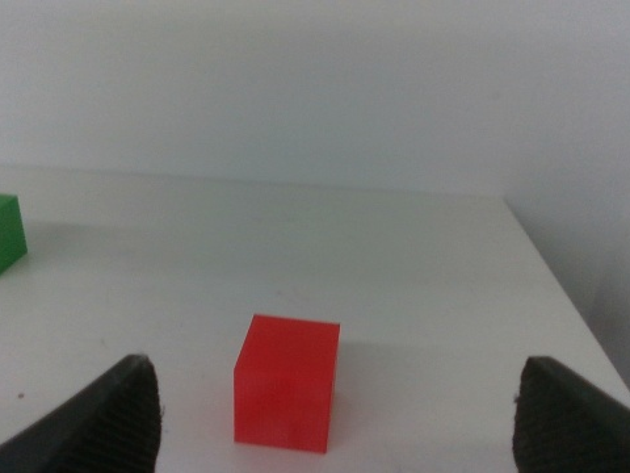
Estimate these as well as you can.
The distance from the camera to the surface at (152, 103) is 24.4 in.
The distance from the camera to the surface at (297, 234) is 21.2 in.
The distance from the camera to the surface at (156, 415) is 4.4 in.
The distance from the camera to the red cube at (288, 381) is 11.8 in.
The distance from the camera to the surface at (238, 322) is 16.4 in.
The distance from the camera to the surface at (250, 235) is 20.7 in.
